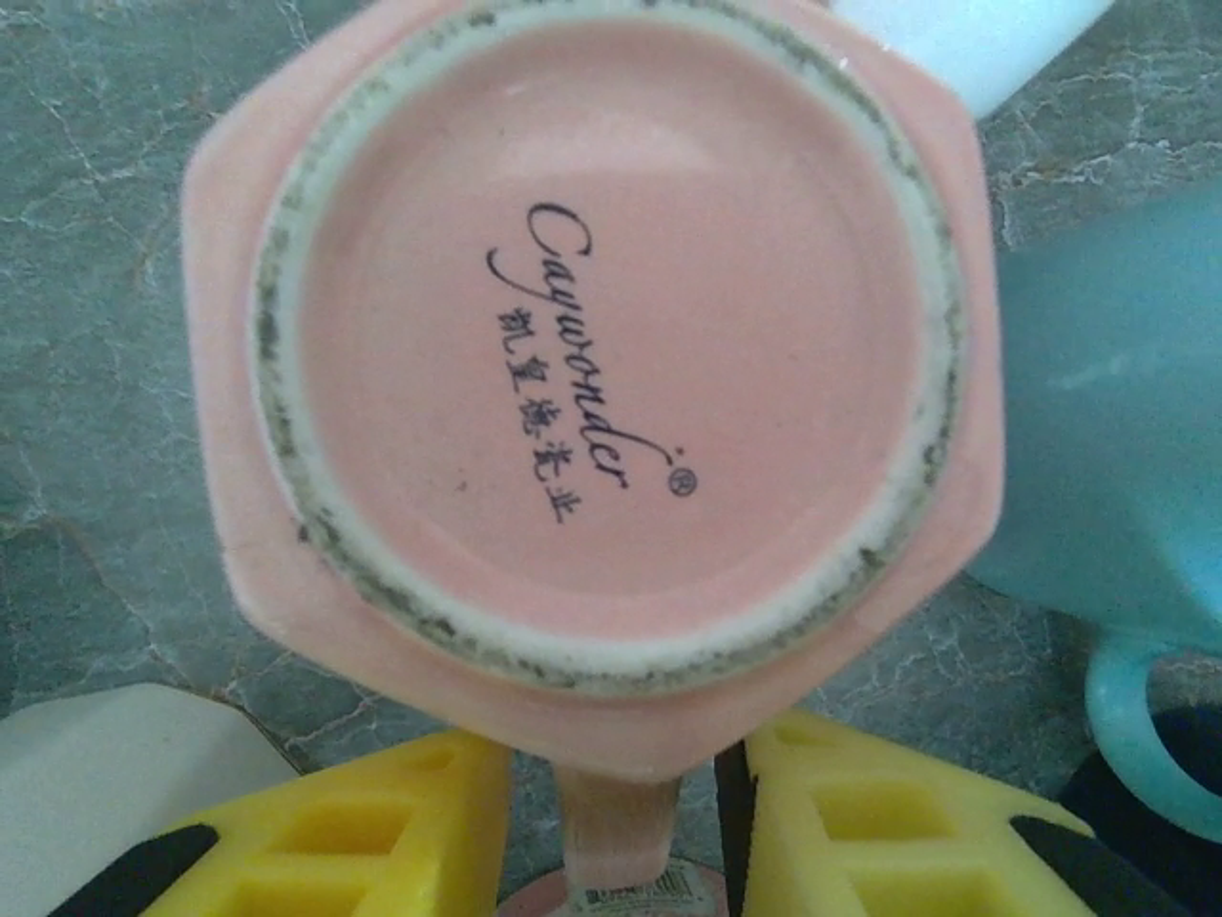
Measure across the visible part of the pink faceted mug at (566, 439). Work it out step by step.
True span ≈ 5.5 cm
Edges: (205, 453), (999, 423)
Span in pixels = √((999 - 205)² + (453 - 423)²) = 795 px
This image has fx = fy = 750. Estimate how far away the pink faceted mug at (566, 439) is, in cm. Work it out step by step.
Depth = focal length · true span / span in pixels = 750 · 5.5 / 795 = 5.2 cm
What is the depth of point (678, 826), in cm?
16.6
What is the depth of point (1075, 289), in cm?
12.0
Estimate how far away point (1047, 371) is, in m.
0.120
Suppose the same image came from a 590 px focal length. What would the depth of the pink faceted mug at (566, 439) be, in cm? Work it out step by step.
Depth = focal length · true span / span in pixels = 590 · 5.5 / 795 = 4.1 cm
